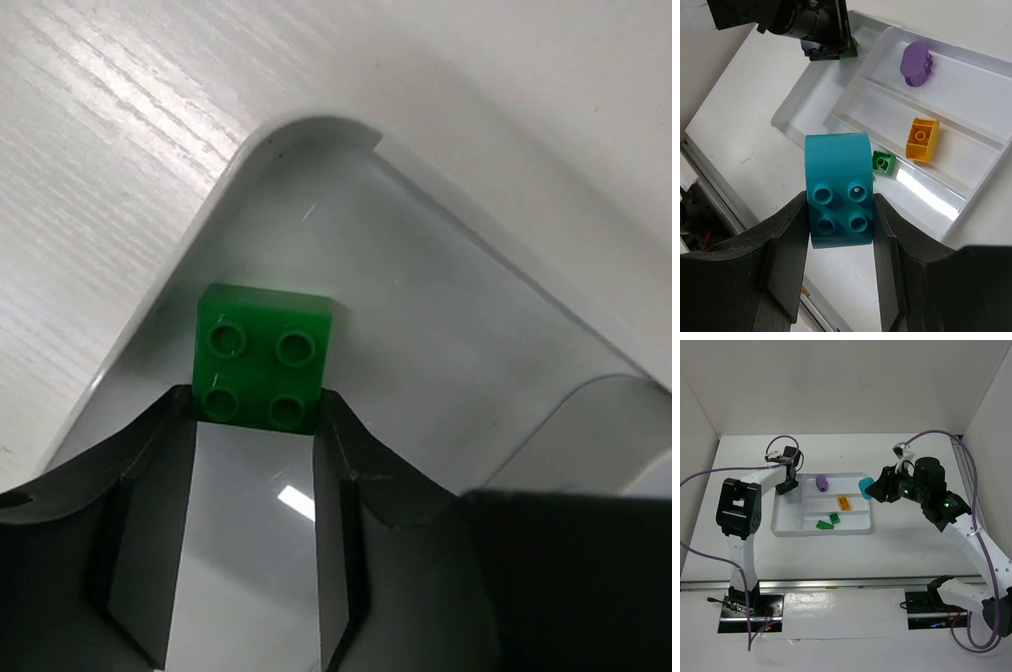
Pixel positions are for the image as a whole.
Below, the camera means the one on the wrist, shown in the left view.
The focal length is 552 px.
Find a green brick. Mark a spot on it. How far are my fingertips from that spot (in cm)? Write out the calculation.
Where the fingertips would meet: at (247, 402), depth ≈ 14.9 cm
Green brick: at (264, 357), depth ≈ 13.3 cm
Ahead = object depth − fingertip depth = 13.3 − 14.9 = -1.6 cm
Right of the fingertips ≈ 0.5 cm
Down from the fingertips ≈ -1.3 cm
Distance = √(ahead² + right² + down²) = √((-1.6)² + 0.5² + (-1.3)²) = 2.1 cm
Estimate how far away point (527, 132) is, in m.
0.133
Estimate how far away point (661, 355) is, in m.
0.143
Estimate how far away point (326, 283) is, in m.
0.146
